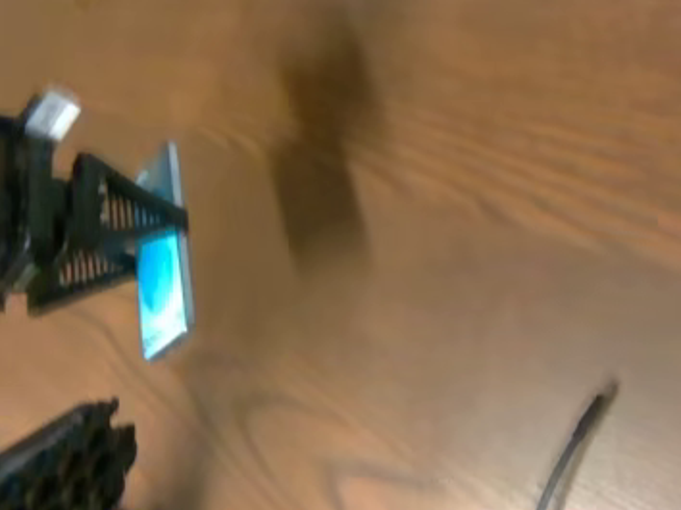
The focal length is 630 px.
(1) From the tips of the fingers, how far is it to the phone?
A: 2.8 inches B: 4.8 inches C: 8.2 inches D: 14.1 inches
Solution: D
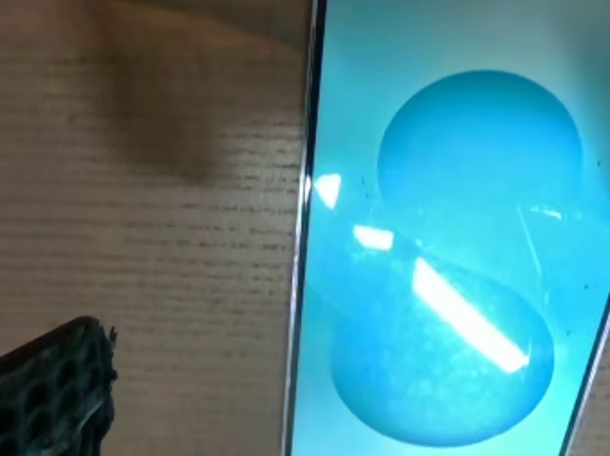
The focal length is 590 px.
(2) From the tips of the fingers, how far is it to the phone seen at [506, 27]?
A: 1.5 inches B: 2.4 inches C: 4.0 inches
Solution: B
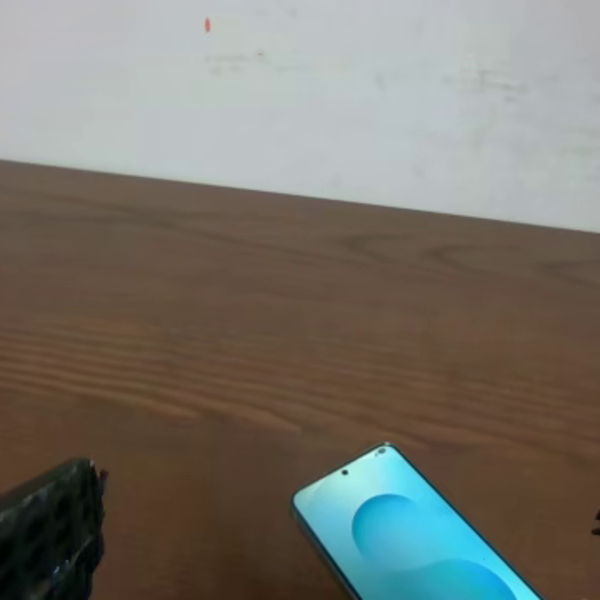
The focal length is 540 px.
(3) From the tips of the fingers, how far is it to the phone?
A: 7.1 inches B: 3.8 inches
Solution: A
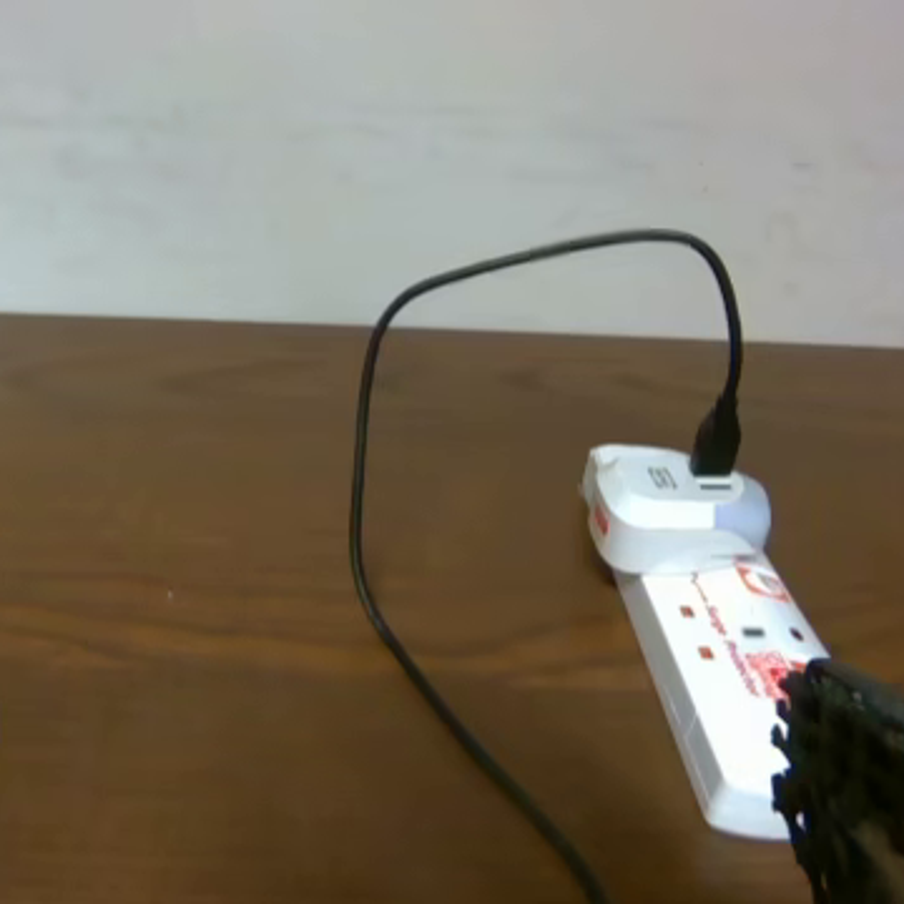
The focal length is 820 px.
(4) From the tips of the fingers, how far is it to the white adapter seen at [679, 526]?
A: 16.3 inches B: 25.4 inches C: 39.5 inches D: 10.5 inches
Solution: D
